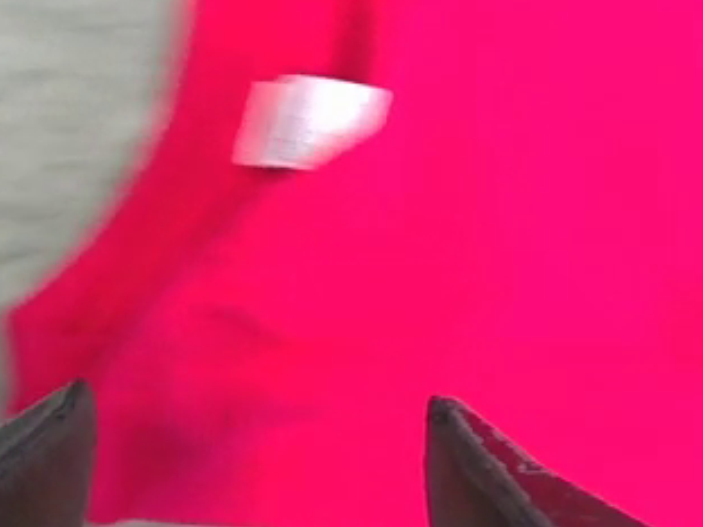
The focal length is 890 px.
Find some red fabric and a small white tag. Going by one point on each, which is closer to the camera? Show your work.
Red fabric: pixel (665, 216), depth: about 33.8 cm
Small white tag: pixel (304, 118), depth: about 24.5 cm
Compare the depths: 24.5 < 33.8
Closer to the camera: small white tag
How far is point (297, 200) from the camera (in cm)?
25.4
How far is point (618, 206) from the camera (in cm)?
32.3
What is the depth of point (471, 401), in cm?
30.7
